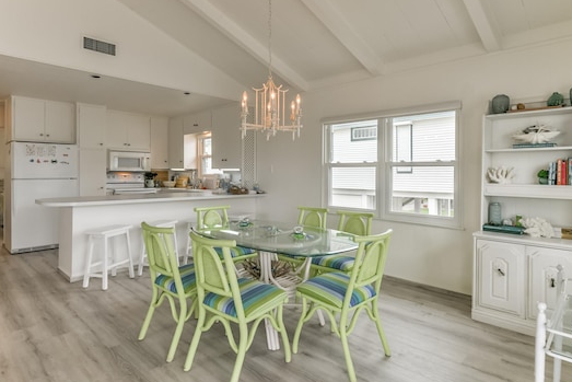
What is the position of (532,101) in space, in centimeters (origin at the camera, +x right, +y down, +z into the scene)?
(223, -82, 298)

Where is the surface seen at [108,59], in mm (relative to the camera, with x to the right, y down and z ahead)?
(-2201, -1636, 4099)

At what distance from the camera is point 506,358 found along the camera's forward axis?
2.39m

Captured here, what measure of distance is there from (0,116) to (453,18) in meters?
7.66

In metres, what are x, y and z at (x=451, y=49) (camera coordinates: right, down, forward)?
(1.73, -1.48, 3.41)

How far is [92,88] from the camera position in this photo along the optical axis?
4.78 meters

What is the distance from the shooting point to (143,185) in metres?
7.05

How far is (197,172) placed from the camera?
23.3ft

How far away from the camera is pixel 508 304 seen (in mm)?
2839

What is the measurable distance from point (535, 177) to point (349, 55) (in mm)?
2343

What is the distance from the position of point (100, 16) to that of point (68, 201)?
88.8 inches

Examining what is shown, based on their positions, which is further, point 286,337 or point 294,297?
point 294,297

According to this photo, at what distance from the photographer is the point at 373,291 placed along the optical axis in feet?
7.95

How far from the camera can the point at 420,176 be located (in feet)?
12.6

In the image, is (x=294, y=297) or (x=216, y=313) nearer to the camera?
(x=216, y=313)

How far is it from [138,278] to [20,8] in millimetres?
3229

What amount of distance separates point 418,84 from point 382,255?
2316mm

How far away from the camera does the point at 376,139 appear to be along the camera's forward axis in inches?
163

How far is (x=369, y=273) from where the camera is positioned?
228cm

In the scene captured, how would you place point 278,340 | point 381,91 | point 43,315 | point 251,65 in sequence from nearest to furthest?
1. point 278,340
2. point 43,315
3. point 381,91
4. point 251,65

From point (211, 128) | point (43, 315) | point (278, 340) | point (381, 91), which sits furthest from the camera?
point (211, 128)

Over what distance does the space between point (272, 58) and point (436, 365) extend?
12.5 feet

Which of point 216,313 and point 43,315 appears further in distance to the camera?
point 43,315
